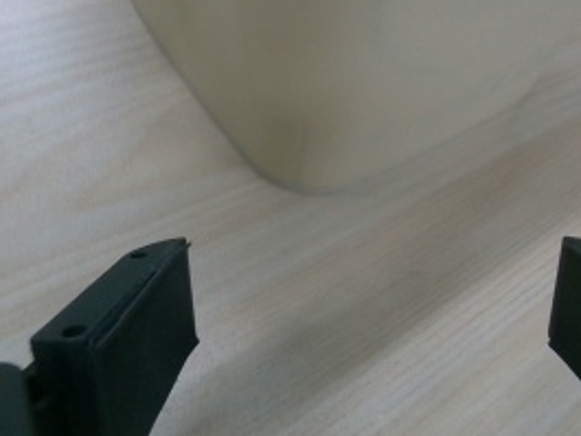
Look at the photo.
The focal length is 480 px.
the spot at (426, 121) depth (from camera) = 0.160 m
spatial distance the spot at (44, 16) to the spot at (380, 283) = 0.168 m
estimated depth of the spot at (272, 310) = 0.144 m
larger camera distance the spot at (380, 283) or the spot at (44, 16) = The spot at (44, 16)
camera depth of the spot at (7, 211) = 0.154 m
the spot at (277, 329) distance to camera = 0.141 m
